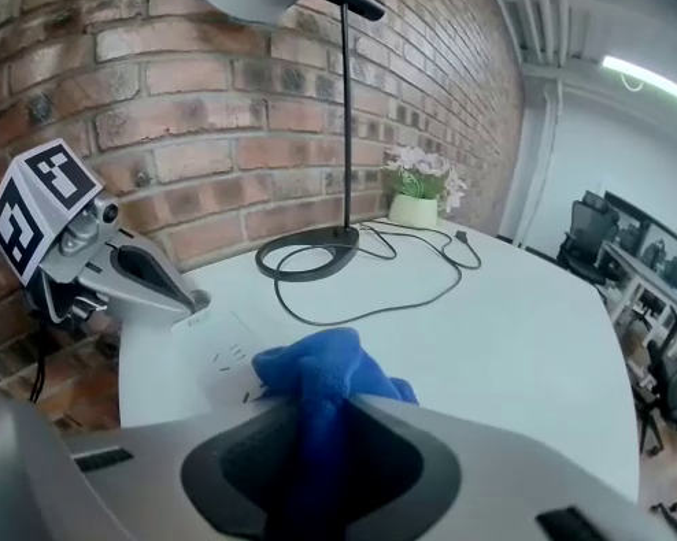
**Question:** If you stretched a string from the spot at (299, 119) straight to the spot at (391, 243), how long would it be, in centimetres? Leave out the unit.
**Answer:** 29.0

**Question:** depth of the spot at (299, 119) relative to the spot at (481, 419), how much more
Use centimetres. Leave out the unit.
**Answer:** 19.7

**Question:** Find which of the spot at (335, 349) and the spot at (391, 243) lies farther from the camera.
**Answer:** spot at (391, 243)

**Question:** The spot at (398, 352) or the bunched blue cloth at (319, 363), farther from camera?
**Answer:** spot at (398, 352)

